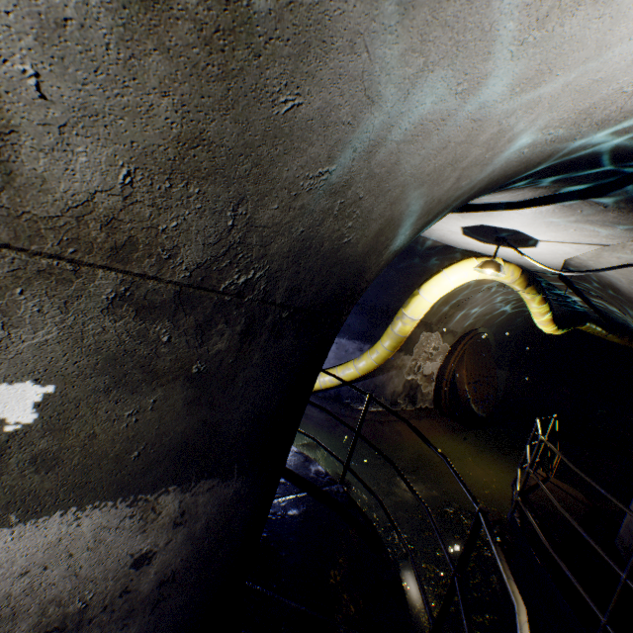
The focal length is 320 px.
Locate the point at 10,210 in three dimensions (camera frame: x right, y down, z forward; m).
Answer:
(-0.72, -0.25, 0.74)

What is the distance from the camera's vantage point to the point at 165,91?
2.44 feet

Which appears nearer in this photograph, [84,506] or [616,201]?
[84,506]

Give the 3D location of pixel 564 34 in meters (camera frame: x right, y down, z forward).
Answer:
(0.77, -0.88, 0.98)

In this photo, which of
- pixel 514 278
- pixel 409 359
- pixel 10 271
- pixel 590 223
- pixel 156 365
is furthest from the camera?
pixel 409 359

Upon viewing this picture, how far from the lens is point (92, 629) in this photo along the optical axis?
134cm

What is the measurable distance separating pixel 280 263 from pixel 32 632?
1.66 meters

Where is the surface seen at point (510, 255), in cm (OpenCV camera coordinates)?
(320, -100, 521)

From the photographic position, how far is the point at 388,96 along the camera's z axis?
968mm

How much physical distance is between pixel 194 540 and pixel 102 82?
186 centimetres

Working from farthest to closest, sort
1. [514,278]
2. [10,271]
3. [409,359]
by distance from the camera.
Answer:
[409,359] > [514,278] > [10,271]

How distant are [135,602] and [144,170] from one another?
1.83 metres

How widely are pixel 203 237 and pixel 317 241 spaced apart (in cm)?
46

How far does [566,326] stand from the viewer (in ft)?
26.8

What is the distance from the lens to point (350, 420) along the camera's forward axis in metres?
7.70

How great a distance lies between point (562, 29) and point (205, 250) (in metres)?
1.30

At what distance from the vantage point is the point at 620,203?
2.63m

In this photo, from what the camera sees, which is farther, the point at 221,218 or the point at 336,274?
the point at 336,274

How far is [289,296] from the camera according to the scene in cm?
139

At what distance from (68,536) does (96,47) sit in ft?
4.97

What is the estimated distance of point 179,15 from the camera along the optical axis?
2.18 feet

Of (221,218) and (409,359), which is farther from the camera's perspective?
(409,359)

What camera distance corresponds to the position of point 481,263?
14.7 feet
